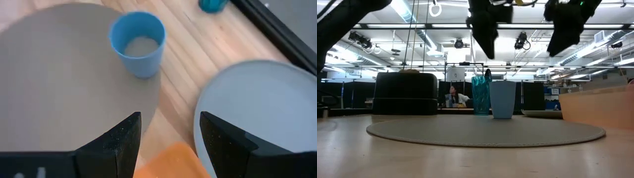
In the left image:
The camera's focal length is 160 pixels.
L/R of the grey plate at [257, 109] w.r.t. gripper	Right
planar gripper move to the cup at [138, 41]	Left: 2.0 inches, then up: 1.3 inches
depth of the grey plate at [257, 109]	11.8 inches
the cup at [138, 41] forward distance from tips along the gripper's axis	10.1 inches
